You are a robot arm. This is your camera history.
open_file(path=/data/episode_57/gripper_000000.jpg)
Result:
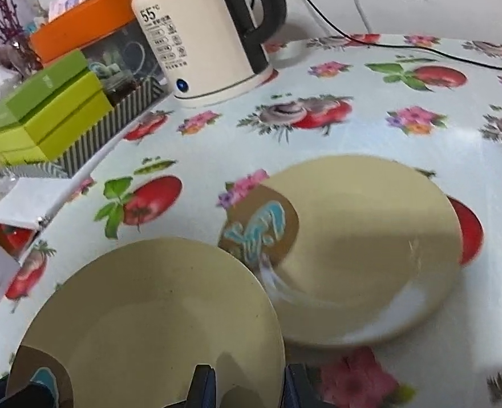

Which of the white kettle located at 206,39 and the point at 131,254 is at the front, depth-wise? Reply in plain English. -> That would be the point at 131,254.
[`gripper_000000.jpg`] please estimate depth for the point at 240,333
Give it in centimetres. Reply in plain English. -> I'd estimate 13.7 cm.
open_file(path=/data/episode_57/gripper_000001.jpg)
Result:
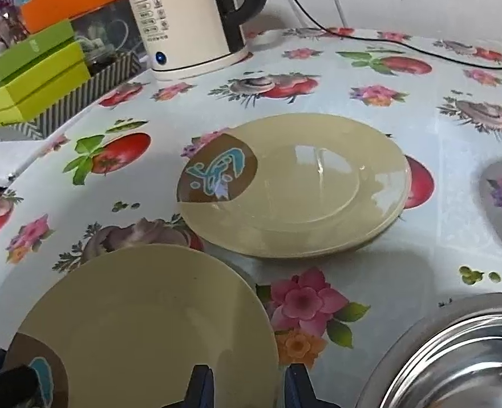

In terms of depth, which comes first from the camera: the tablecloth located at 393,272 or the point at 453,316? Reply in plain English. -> the point at 453,316
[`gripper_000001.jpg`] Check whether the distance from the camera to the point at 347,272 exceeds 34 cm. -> no
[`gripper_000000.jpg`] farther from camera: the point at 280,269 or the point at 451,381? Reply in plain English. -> Probably the point at 280,269.
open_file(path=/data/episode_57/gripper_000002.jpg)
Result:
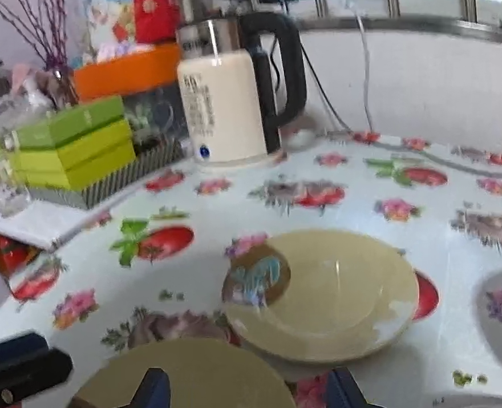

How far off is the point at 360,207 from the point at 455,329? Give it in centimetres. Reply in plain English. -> Somewhere around 19.4 cm.
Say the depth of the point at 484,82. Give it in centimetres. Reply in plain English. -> Roughly 50.0 cm from the viewpoint.
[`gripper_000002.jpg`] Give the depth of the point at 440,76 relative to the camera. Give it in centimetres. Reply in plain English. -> Roughly 54.1 cm from the viewpoint.
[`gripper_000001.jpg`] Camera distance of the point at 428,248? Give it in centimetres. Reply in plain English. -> It's about 18.1 cm away.
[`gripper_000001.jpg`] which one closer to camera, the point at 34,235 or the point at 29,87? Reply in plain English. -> The point at 34,235 is the nearer one.
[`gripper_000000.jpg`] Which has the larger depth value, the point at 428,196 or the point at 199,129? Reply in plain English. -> The point at 199,129.
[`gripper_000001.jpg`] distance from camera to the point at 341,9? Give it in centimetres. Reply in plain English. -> About 55.7 cm from the camera.
